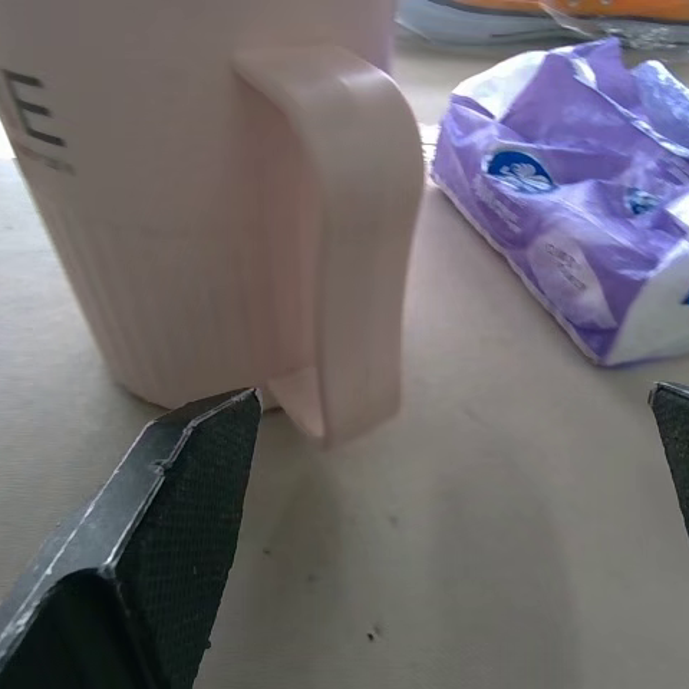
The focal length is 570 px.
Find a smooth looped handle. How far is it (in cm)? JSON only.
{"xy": [350, 118], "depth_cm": 8.4}
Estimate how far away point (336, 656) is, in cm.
10.1
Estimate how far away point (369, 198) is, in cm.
8.7
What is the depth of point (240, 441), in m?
0.089
